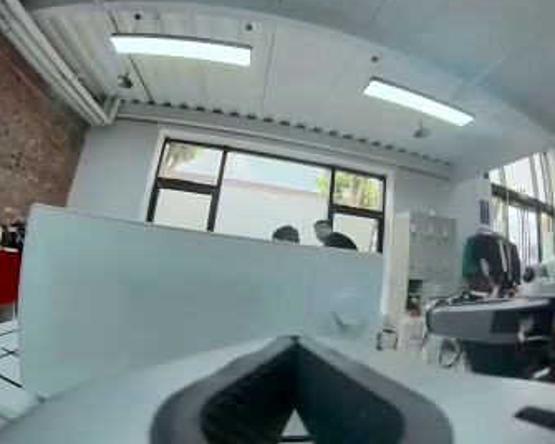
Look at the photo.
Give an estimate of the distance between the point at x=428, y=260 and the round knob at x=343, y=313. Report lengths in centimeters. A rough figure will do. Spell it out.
three hundred fifteen centimetres

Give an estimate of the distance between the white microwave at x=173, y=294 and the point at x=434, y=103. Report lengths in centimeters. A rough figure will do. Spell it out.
two hundred twenty-nine centimetres

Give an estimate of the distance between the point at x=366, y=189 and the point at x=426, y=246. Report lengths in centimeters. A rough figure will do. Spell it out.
one hundred eighteen centimetres

